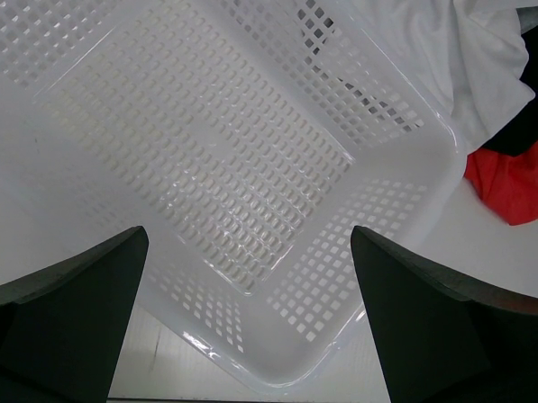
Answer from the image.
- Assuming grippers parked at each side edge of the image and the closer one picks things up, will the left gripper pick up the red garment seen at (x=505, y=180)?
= no
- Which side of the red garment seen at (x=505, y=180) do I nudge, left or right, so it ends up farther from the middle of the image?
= left
